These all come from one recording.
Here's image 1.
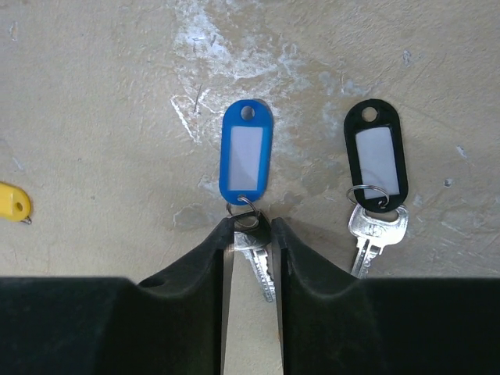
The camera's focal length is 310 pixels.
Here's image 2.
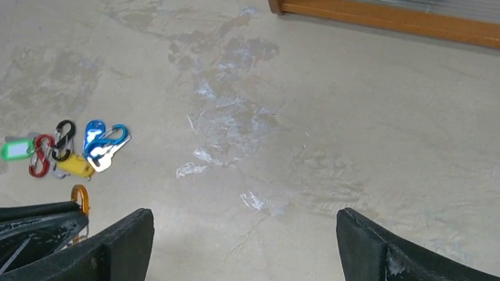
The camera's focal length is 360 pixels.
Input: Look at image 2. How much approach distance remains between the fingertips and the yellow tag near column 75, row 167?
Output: 0.18m in the pointing direction.
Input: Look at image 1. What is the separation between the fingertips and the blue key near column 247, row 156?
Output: The gap is 0.03m.
